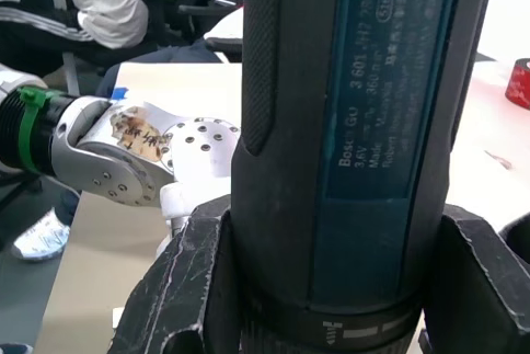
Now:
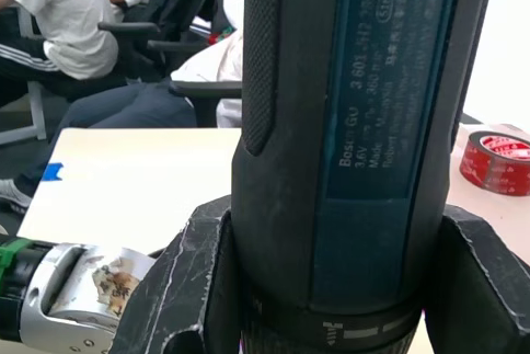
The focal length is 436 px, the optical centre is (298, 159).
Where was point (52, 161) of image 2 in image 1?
[117, 86]
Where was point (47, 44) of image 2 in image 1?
[81, 14]
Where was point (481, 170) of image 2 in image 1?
[528, 91]
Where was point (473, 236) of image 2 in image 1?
on the gripper
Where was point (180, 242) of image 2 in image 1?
on the gripper
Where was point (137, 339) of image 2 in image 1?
on the gripper
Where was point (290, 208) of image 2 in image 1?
on the gripper
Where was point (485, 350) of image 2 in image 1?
on the gripper
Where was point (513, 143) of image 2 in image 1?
out of view
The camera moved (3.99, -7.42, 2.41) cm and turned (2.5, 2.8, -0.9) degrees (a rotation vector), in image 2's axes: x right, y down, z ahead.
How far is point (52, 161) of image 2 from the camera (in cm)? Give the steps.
In image 1: (117, 86)
Lens distortion: small
With the camera's turn undone = (117, 86) rotated by (-2.5, -2.8, 0.9) degrees = (94, 101)
Disparity in y = 101 - 161 = -60 px
Pixels from centre = 101 - 159 = -58 px
Depth = (focal length × move down - pixels from centre × move ahead) / disparity = (436 × (-7.42) - (-58) × 2.41) / (-60) = (-3235.12 - (-139.78)) / (-60) = -3095.34 / (-60) = 51.6 cm
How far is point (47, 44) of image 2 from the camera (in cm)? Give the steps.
In image 1: (81, 14)
Lens distortion: small
With the camera's turn undone = (81, 14) rotated by (-2.5, -2.8, 0.9) degrees = (59, 28)
Disparity in y = 28 - 44 = -16 px
Pixels from centre = 28 - 159 = -131 px
Depth = (focal length × move down - pixels from centre × move ahead) / disparity = (436 × (-7.42) - (-131) × 2.41) / (-16) = (-3235.12 - (-315.71)) / (-16) = -2919.41 / (-16) = 182.5 cm
